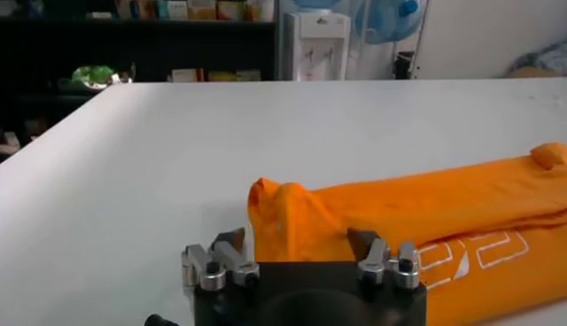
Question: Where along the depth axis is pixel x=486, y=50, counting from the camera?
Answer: Approx. 2066 millimeters.

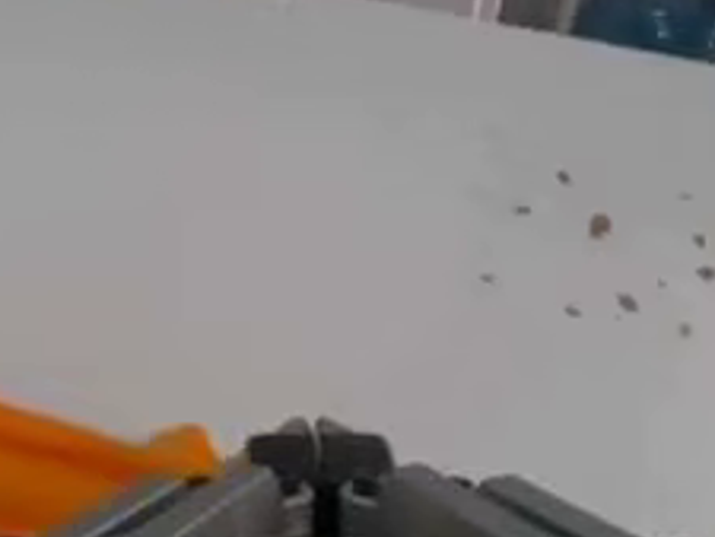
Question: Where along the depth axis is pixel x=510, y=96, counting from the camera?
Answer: Approx. 471 millimeters.

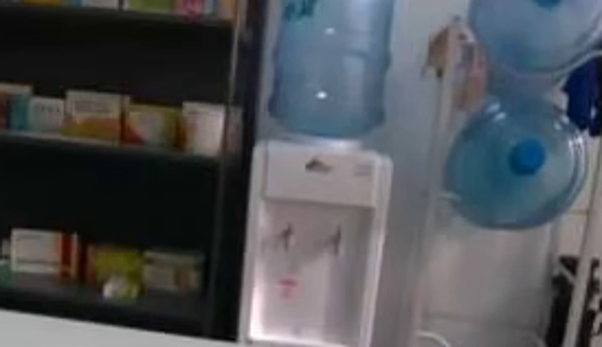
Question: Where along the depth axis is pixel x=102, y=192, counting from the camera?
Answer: Approx. 1974 millimeters.

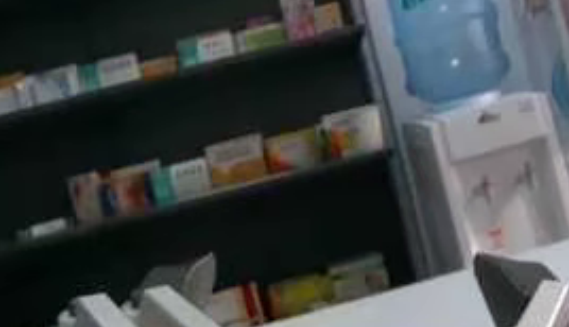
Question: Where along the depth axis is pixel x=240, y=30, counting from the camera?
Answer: Approx. 1843 millimeters.

